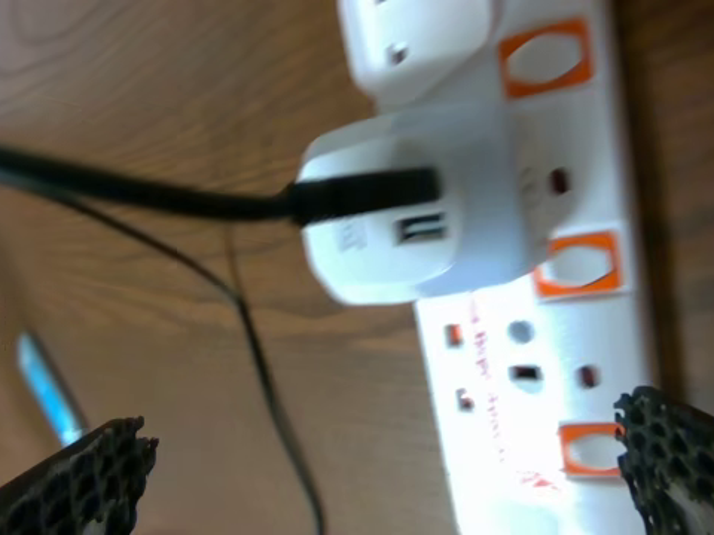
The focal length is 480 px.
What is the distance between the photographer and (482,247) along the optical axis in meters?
0.107

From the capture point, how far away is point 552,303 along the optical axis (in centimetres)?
13.1

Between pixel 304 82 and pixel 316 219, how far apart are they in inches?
5.40

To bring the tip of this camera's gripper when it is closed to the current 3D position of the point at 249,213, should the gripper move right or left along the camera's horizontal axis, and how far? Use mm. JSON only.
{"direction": "left", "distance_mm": 18}

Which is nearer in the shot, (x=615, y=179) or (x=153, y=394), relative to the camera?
(x=615, y=179)

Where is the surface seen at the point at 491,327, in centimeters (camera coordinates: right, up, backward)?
(4.0, -1.8, -14.3)

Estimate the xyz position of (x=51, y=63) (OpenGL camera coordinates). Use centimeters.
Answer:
(-22.3, 14.9, -35.0)

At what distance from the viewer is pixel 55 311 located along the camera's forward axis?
1.553 feet

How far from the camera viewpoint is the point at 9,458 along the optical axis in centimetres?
79.3

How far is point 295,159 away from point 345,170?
0.101 m

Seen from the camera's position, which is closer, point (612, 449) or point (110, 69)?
point (612, 449)

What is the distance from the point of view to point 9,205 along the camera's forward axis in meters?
0.486

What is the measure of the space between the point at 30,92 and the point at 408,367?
383 millimetres

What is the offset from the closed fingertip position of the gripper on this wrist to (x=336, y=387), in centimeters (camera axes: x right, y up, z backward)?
(-1.1, -2.4, -14.1)

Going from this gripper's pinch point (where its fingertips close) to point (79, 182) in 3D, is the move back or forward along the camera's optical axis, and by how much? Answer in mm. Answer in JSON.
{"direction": "back", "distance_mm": 31}

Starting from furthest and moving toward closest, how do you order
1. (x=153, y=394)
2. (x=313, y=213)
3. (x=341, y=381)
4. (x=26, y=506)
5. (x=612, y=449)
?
(x=153, y=394), (x=341, y=381), (x=612, y=449), (x=313, y=213), (x=26, y=506)

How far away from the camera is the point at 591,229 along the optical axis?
124 mm

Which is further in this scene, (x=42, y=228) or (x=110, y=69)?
(x=42, y=228)

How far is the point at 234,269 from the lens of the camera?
0.875 feet

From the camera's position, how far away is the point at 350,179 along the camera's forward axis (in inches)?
3.53

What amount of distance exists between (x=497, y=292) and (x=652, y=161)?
55 mm

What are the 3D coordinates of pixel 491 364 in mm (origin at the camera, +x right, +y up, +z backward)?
(41, -30, -147)

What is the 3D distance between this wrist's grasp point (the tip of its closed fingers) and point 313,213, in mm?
46

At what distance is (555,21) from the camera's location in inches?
4.62

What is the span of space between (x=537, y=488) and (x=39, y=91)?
1.417ft

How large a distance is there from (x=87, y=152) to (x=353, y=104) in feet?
0.815

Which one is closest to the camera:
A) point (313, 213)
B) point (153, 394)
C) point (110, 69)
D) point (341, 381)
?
point (313, 213)
